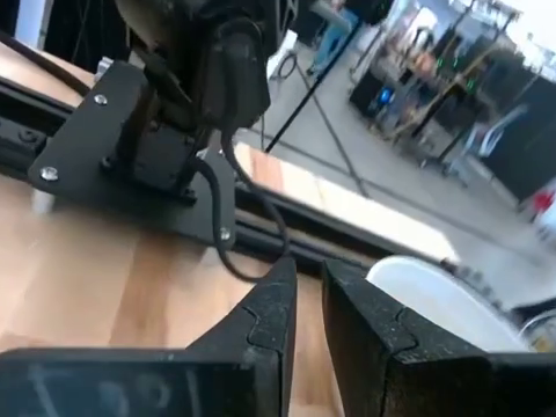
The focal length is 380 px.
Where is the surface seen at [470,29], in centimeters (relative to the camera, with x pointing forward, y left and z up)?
(338.4, -176.9, 164.3)

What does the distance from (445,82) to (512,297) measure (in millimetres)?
2084

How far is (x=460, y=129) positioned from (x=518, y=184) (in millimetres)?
830

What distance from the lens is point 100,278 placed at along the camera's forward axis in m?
0.201

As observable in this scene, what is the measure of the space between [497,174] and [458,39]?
1.415 metres

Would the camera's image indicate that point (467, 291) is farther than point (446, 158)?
No

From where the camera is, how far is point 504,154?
375.8cm

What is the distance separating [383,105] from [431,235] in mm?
3684

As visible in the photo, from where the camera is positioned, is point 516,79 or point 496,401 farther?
point 516,79

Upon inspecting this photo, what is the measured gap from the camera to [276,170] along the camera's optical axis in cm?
41.4

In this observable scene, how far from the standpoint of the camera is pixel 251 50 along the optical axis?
0.179m

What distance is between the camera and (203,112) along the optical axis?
19.3cm

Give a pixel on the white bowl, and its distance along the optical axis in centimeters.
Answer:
(443, 304), 27.9 centimeters

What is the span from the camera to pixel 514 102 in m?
3.543

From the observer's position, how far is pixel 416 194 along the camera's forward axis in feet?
11.521

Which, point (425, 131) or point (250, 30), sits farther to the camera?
point (425, 131)

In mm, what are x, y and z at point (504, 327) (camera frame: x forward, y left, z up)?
(255, -157, -82)

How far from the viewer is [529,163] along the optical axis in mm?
3695
